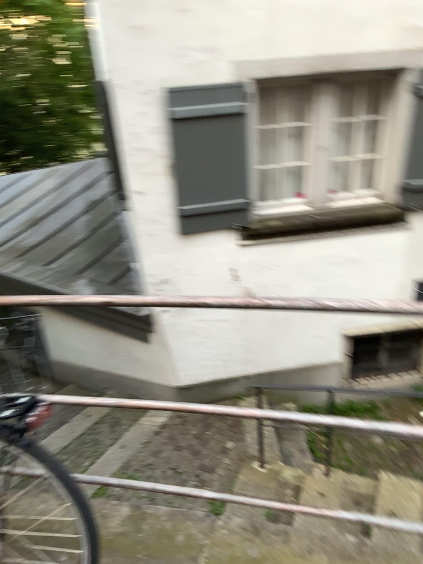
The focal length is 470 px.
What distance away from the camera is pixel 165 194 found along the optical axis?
13.0ft

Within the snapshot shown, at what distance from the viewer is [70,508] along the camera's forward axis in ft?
5.39

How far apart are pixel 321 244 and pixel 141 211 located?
1.70 metres

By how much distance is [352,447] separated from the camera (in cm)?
466

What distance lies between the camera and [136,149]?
3.81m

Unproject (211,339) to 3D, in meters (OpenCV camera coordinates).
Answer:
(-0.01, 0.58, 4.62)

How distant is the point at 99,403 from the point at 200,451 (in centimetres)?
330

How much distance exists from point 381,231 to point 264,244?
1121 millimetres

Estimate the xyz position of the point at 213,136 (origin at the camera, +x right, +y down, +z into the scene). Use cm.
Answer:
(1, -118, 382)

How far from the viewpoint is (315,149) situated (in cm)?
422

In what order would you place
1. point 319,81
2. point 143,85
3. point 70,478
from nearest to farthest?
point 70,478
point 143,85
point 319,81

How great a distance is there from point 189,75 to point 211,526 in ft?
10.4

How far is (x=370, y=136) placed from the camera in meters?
4.28

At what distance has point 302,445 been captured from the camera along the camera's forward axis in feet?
14.6

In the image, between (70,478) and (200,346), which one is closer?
(70,478)

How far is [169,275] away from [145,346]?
0.94 meters

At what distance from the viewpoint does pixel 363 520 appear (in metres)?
1.17

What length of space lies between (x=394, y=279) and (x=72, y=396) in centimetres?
384

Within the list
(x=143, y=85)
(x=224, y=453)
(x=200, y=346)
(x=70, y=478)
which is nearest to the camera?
(x=70, y=478)

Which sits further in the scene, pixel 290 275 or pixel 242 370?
pixel 242 370

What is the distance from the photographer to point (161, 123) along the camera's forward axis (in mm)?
3732

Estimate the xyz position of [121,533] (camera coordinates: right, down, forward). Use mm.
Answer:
(-318, 883, 1631)

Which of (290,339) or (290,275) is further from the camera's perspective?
(290,339)
